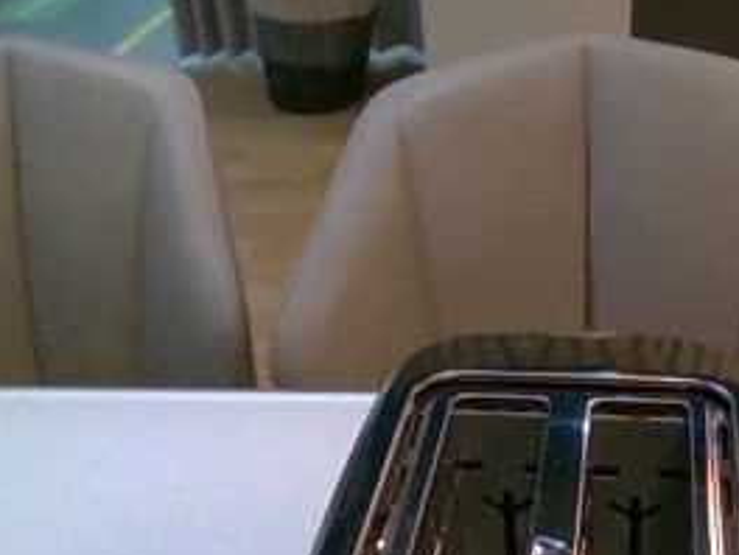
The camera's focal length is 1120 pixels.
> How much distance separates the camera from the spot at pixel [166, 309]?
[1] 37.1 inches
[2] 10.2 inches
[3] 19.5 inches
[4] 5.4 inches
1
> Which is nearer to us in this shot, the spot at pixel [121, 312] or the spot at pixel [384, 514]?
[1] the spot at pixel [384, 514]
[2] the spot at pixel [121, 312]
1
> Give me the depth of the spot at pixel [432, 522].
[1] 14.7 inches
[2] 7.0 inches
1
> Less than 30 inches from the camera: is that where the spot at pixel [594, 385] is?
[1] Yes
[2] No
1
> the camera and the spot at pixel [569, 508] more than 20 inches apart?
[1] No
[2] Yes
1
